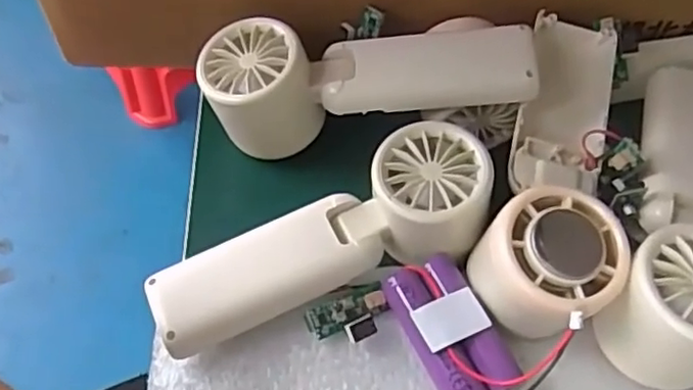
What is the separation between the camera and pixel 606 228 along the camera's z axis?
0.906 feet

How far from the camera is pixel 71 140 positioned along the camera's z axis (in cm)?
126.3

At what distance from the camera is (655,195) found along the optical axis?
301 mm

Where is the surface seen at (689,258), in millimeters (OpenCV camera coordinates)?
(138, 26, 267)

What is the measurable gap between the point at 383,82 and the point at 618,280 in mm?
140

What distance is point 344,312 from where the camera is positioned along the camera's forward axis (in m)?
0.299

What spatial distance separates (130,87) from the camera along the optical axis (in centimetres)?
123.5

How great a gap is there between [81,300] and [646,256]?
3.458 ft

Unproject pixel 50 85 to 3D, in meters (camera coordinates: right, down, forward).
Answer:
(-0.566, -0.210, 1.269)

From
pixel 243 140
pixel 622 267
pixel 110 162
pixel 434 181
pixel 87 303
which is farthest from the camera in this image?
pixel 110 162

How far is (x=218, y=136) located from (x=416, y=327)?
14.9 cm

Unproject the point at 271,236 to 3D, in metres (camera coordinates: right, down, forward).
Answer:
(-0.035, 0.019, 0.306)

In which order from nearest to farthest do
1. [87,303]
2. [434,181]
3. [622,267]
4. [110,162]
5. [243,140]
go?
[622,267], [434,181], [243,140], [87,303], [110,162]

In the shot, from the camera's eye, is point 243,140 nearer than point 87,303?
Yes

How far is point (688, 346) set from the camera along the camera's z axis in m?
0.257

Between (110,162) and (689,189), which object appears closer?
(689,189)

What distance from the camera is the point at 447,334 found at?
28.1cm

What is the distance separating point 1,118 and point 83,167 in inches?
7.22

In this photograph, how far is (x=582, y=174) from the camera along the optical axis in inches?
12.39

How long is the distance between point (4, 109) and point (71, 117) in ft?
0.418

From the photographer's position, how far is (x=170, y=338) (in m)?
0.285

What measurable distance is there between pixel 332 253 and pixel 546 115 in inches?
5.26
